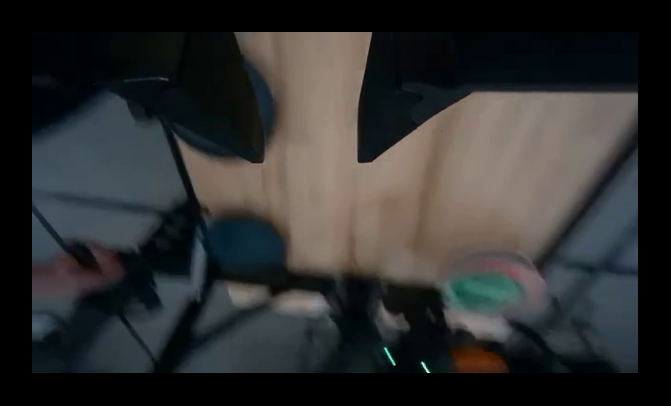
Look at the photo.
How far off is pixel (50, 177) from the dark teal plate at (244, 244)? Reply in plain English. In the real scene, the dark teal plate at (244, 244) and pixel (50, 177) are separated by 6.9 ft, point to point.
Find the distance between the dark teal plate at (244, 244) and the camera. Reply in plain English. From where the picture was taken, the dark teal plate at (244, 244) is about 2.3 ft away.
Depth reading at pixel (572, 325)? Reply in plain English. Along the camera's viewing axis, pixel (572, 325) is 7.3 ft out.
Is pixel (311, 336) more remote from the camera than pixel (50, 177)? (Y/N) Y.
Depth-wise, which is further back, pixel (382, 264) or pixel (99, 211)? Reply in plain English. Given pixel (382, 264) and pixel (99, 211), the farther one from the lens is pixel (99, 211).
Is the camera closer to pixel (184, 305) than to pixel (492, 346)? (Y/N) Y.
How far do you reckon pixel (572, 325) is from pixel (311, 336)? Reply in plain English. The distance of pixel (572, 325) from pixel (311, 336) is about 6.7 ft.
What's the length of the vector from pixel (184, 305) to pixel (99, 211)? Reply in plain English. The direct distance between pixel (184, 305) and pixel (99, 211) works out to 6.4 ft.
